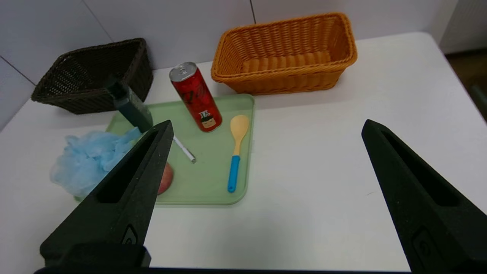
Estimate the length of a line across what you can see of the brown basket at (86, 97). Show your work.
True size ≈ 31.7 cm
Opposite edges: (33, 91), (151, 69)
Size in pixels = √((151 - 33)² + (91 - 69)²) = 120 px
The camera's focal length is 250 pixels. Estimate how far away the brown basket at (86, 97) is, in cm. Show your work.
Distance from the camera = focal length · true size / size in pixels = 250 · 31.7 / 120 = 66.0 cm
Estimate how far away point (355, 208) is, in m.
0.377
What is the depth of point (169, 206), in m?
0.452
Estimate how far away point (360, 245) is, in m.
0.344
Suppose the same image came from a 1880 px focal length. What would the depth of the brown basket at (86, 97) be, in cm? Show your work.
Distance from the camera = focal length · true size / size in pixels = 1880 · 31.7 / 120 = 496.6 cm
